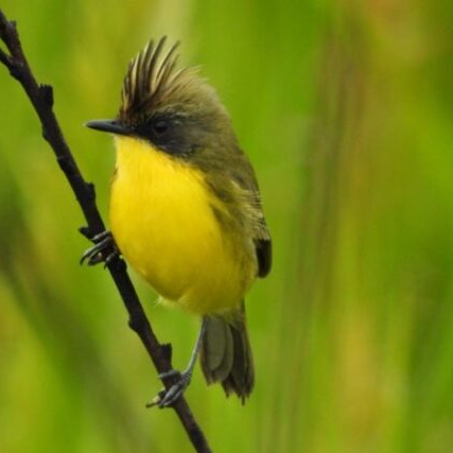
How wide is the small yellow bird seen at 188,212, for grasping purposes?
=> 5.0 centimetres
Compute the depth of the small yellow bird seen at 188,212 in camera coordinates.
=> 49.4 centimetres
